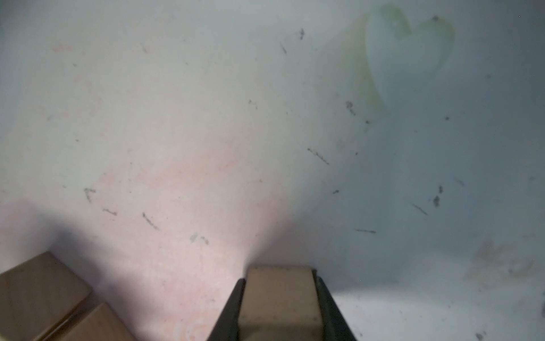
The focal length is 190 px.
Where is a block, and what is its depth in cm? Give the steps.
Pixel: (281, 314)
Edges: (241, 303), (318, 303)
Size in the image = 318 − 241 = 77 px
True size ≈ 3.0 cm
Distance = focal length × true size ÷ size in the image = 190 × 3.0 ÷ 77 = 7.4 cm
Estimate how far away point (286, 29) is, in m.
0.073
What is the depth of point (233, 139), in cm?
8.2
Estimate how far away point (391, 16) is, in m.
0.071
